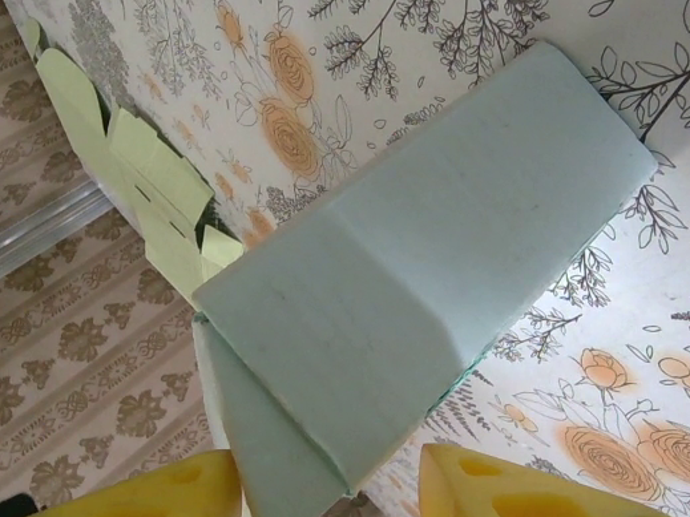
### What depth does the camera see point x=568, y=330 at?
18.0cm

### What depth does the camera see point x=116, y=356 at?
74.2cm

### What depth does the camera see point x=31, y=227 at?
76.4cm

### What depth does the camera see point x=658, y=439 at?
17.9cm

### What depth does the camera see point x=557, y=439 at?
22.9cm

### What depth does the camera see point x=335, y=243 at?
9.1cm

